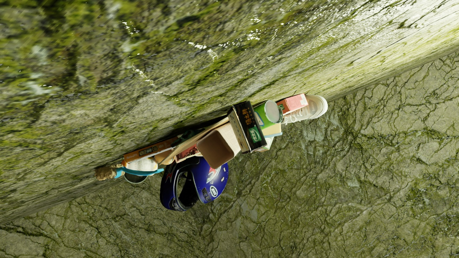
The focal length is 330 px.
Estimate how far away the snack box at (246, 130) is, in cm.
77.8
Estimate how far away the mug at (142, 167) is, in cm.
113.2
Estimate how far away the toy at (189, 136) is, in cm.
89.2
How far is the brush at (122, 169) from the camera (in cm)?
92.2
